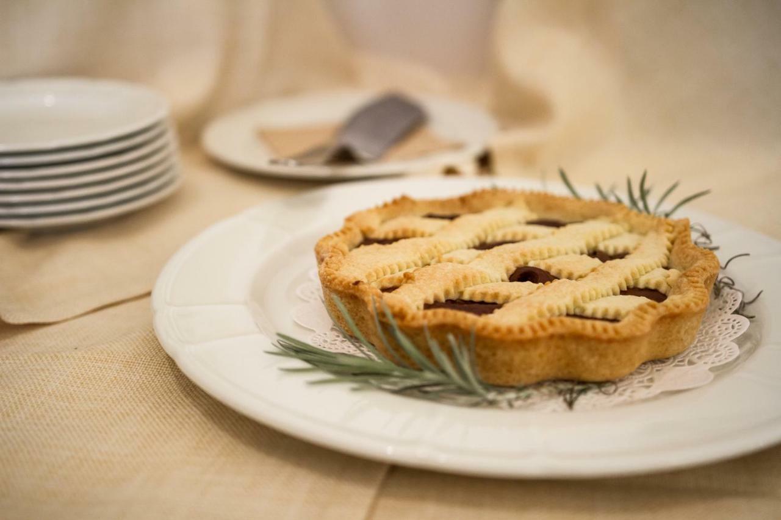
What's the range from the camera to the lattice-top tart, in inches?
22.9 in

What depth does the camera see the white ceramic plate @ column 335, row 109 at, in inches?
39.1 in

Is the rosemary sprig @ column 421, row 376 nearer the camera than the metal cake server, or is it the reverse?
the rosemary sprig

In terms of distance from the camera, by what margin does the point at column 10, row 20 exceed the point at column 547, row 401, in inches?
12.7 in

